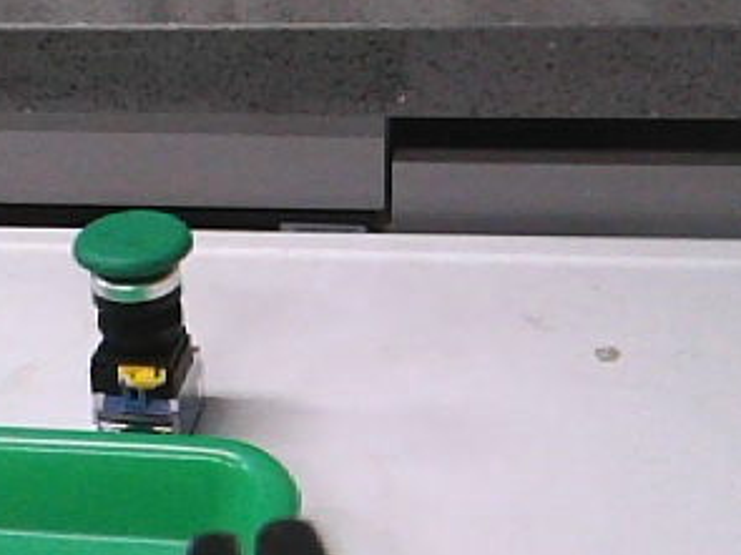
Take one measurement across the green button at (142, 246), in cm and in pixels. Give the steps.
Actual span: about 3.6 cm
Edge pixels: (76, 246), (192, 246)
Apparent span = 192 - 76 = 116 px
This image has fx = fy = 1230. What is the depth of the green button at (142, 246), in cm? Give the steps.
Distance from the camera = focal length * actual span / apparent span = 1230 * 3.6 / 116 = 38.2 cm
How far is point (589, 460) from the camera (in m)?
0.404
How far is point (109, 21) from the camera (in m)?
0.518
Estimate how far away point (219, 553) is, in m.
0.106
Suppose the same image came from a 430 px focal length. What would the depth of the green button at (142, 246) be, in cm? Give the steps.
Distance from the camera = focal length * actual span / apparent span = 430 * 3.6 / 116 = 13.3 cm
